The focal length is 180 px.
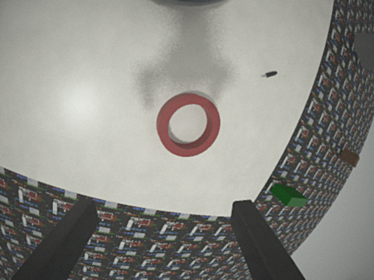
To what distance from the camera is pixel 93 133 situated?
26.1cm

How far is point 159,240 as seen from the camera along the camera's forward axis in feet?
4.772

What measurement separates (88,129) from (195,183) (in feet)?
0.760

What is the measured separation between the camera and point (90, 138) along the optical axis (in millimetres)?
263

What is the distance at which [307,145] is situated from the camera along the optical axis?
1638mm

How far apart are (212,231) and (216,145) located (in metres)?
1.602

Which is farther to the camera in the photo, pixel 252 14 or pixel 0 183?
pixel 0 183

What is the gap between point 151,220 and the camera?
4.347ft

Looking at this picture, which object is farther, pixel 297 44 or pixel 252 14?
pixel 297 44

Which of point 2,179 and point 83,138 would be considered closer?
point 83,138

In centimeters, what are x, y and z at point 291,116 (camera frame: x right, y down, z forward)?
(25.5, -5.6, 38.7)

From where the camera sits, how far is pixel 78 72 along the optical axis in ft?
0.722

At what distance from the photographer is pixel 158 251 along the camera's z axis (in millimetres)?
1522

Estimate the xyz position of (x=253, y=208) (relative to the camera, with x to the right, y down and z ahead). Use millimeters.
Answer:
(37, 38, 91)

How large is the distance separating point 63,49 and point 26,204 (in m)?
1.422

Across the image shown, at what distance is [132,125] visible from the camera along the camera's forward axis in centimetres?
27.8

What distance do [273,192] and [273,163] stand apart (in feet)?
4.808
